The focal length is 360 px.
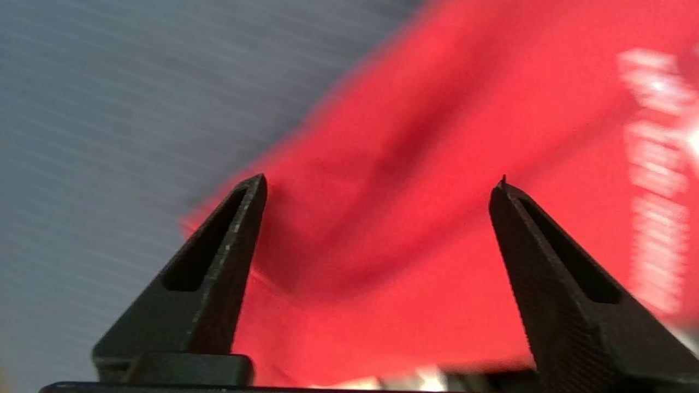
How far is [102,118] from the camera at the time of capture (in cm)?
16.7

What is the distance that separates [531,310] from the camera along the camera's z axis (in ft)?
0.31

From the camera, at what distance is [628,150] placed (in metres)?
0.16

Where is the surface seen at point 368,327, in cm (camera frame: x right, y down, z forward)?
(1.0, 6.4, 18.0)

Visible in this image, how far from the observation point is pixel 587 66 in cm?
15.2

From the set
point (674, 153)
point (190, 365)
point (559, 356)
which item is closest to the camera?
point (190, 365)

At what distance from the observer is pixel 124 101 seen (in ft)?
0.54

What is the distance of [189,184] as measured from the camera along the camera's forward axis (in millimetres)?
168

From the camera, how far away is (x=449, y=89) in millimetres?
157

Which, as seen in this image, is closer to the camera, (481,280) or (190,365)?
(190,365)

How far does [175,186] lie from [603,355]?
0.560 ft

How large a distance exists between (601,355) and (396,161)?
11.0cm

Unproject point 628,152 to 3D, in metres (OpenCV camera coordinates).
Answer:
(0.125, -0.023, 0.157)

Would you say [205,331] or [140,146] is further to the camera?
[140,146]

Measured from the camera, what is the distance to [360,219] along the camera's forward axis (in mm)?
165

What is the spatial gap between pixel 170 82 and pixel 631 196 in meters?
0.22

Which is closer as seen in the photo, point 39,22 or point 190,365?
point 190,365

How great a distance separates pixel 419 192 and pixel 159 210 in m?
0.12

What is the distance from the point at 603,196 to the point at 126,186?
22.6 centimetres

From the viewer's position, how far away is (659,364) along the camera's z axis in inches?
2.44

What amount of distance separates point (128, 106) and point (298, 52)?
8.5cm

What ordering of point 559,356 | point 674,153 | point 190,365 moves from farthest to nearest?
point 674,153, point 559,356, point 190,365

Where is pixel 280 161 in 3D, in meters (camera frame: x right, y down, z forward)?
(-0.032, -0.019, 0.164)
